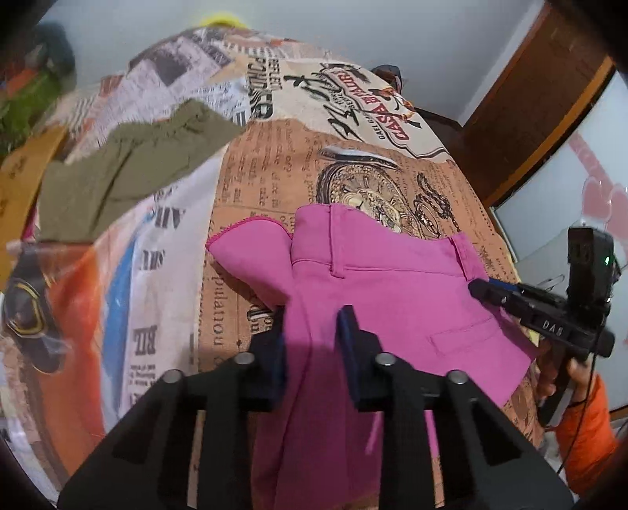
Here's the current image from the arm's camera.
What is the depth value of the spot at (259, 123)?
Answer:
9.9 inches
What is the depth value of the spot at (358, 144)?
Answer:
11.1 inches
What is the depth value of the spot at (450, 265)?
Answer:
8.2 inches
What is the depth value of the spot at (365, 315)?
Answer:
5.7 inches
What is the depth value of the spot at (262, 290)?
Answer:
5.4 inches
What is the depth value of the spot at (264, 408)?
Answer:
2.5 inches
